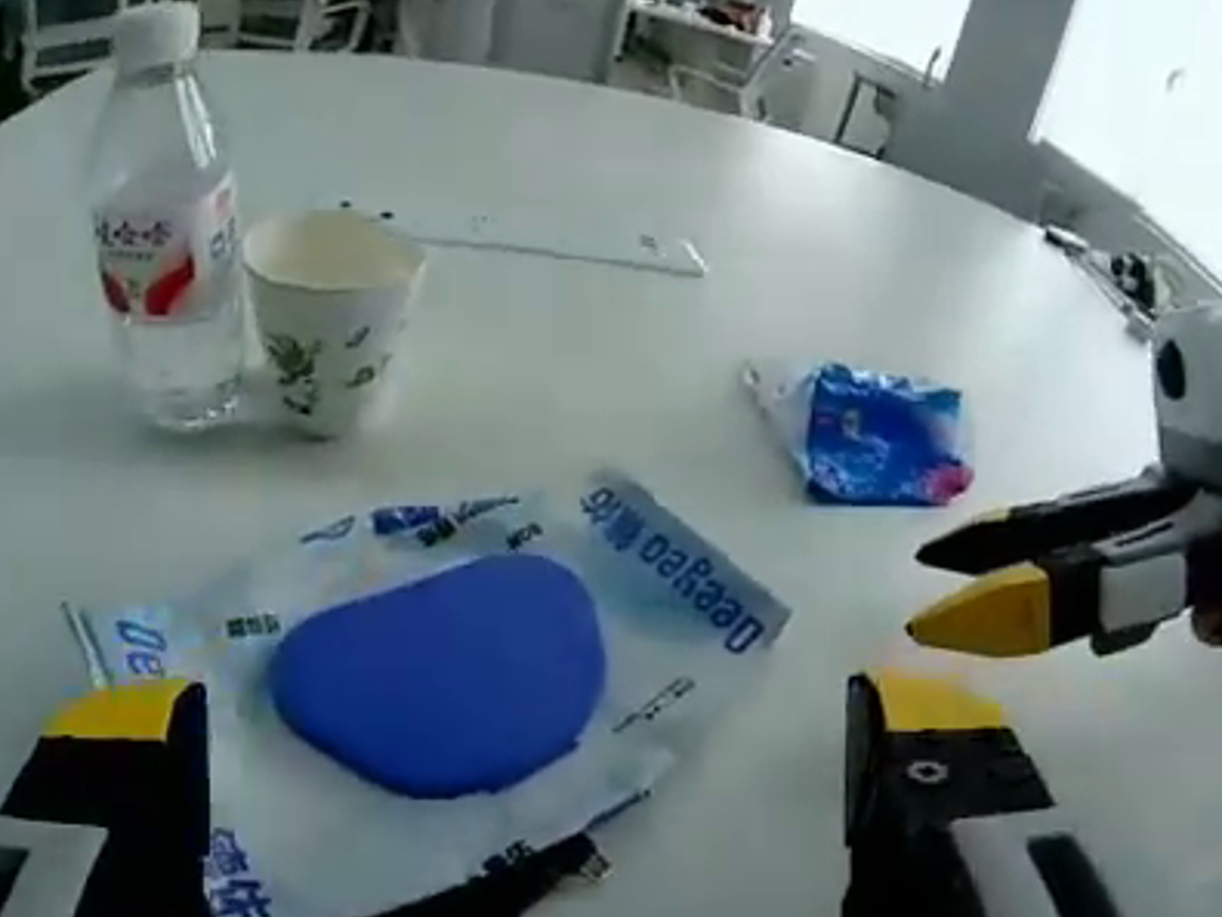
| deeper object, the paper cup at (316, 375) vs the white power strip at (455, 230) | the white power strip |
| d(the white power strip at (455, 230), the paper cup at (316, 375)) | 23.0 cm |
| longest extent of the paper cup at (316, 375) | 9.1 cm |
